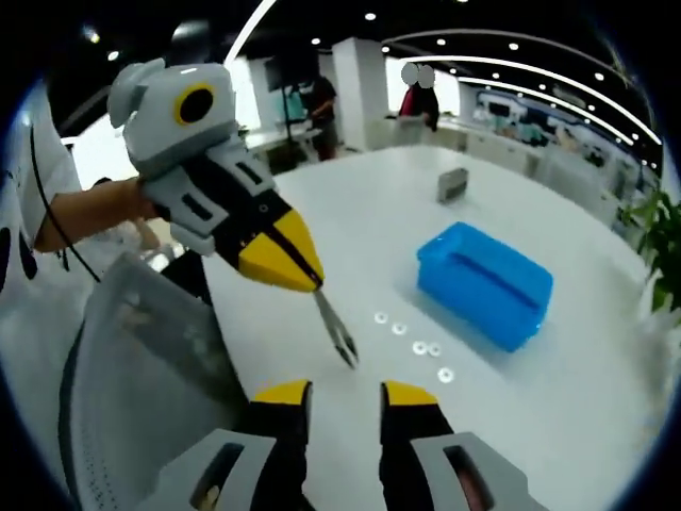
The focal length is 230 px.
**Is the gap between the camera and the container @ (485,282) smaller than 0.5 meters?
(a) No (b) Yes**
b

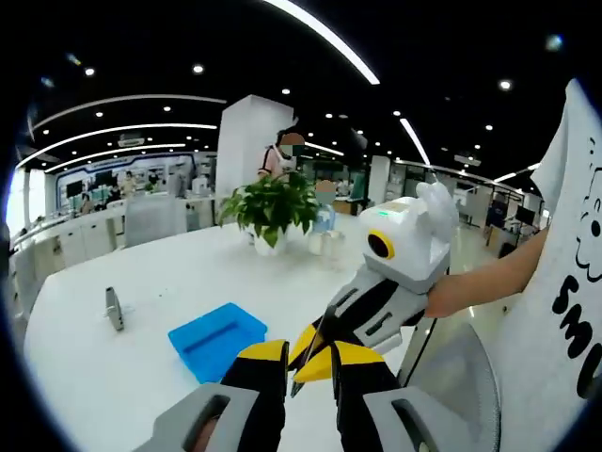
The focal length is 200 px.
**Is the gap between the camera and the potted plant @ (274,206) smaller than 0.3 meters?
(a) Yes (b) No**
b

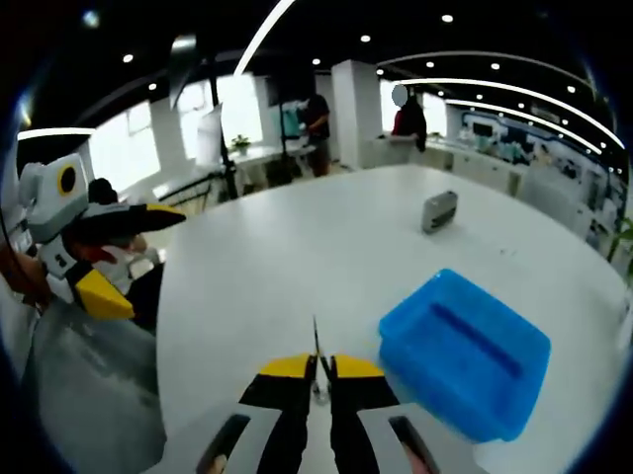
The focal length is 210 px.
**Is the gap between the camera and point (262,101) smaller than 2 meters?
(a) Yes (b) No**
b

